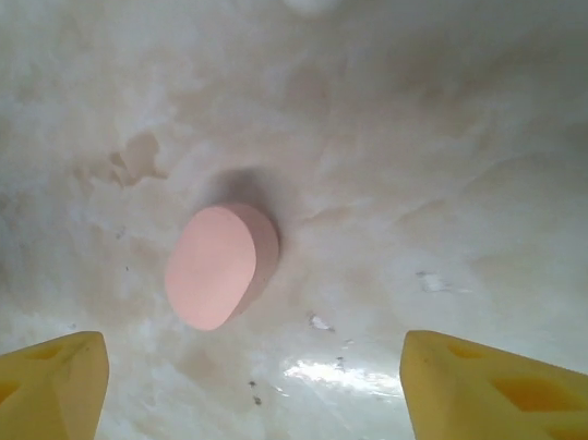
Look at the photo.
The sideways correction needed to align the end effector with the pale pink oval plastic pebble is 1.2 cm left.
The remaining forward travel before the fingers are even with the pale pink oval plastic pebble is 7.8 cm.
